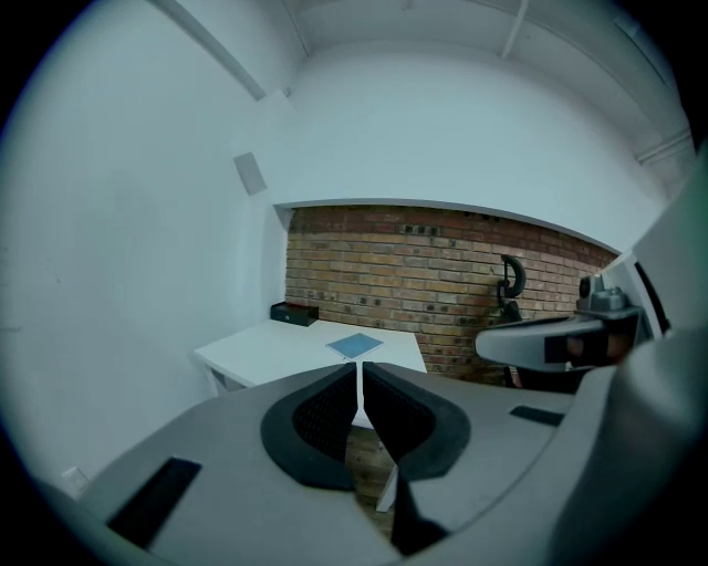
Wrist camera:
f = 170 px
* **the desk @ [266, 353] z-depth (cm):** 54.1
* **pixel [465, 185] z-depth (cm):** 64.4
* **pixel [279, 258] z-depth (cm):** 95.6
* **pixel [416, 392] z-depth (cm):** 6.3
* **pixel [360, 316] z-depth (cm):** 93.2
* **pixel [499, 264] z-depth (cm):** 76.0
